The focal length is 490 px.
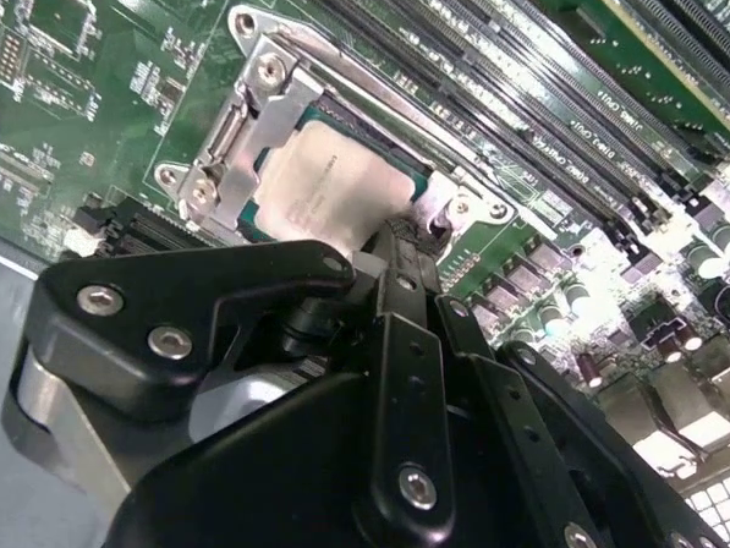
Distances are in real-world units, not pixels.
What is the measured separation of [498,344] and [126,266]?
0.145 meters

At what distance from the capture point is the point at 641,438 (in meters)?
0.172

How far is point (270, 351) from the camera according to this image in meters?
0.105

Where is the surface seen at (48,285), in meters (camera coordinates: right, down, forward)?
(-0.045, 0.002, 0.068)

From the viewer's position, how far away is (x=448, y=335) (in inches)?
4.37

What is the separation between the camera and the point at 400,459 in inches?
2.58

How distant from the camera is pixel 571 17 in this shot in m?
0.112

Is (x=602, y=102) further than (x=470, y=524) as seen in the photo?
Yes

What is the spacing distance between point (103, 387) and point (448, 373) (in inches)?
2.63

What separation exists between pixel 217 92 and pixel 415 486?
0.414ft

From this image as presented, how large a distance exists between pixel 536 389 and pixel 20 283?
179 mm

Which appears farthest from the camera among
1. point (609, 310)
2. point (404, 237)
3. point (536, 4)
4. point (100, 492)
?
point (609, 310)

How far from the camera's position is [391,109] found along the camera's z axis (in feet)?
0.463

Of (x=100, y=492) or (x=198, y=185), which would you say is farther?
(x=198, y=185)

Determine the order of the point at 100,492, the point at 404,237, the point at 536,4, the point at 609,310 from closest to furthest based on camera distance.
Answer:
the point at 100,492
the point at 536,4
the point at 404,237
the point at 609,310

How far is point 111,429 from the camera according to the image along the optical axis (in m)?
0.066

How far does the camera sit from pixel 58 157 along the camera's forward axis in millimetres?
160

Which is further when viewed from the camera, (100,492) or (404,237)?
(404,237)

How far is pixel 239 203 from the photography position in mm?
156

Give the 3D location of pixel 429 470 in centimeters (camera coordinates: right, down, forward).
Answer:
(0.9, 2.7, 6.6)

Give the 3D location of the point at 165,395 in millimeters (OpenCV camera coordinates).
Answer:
(-27, 17, 67)

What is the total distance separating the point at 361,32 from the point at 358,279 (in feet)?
0.223

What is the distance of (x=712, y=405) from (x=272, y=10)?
19.0 cm
